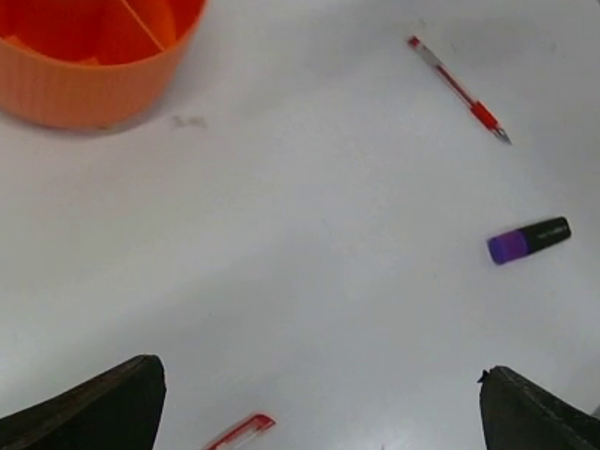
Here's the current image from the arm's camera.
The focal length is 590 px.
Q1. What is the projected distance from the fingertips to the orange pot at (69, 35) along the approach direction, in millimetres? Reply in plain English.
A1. The axial distance from the jaws to the orange pot at (69, 35) is 243 millimetres.

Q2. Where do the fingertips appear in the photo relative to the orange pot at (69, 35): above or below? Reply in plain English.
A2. In the photo, the fingertips are below the orange pot at (69, 35).

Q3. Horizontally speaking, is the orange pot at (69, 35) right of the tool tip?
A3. No

